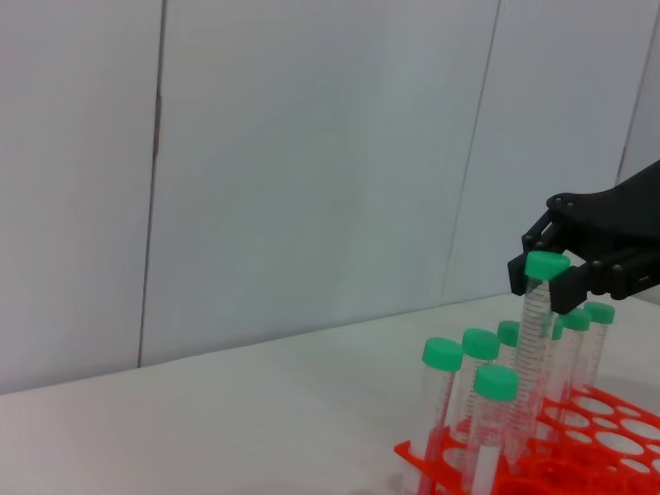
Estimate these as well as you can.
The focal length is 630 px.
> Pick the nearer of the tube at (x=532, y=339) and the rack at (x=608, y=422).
tube
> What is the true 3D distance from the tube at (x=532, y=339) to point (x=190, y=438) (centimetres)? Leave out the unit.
23.8
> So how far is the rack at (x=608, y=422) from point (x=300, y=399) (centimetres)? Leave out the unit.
22.7
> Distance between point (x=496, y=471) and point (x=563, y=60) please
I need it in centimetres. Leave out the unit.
60.9
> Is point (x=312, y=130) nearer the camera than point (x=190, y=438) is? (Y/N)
N
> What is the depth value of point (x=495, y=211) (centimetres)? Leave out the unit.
79.1
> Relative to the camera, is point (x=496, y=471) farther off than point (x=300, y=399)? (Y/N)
N
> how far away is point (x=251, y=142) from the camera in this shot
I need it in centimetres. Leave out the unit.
53.7
